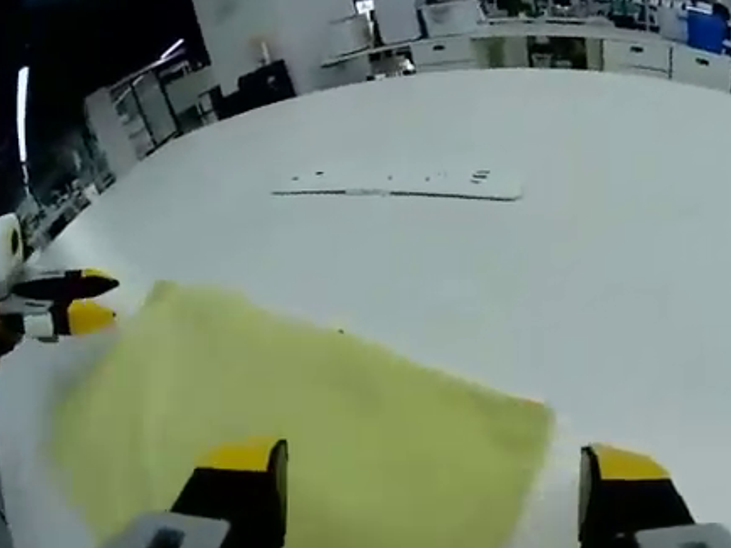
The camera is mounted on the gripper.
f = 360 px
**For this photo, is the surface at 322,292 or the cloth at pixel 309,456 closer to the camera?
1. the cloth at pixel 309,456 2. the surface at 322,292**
1

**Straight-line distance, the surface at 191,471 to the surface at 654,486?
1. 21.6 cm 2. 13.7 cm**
1

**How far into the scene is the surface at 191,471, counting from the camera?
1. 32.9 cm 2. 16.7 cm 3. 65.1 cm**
2

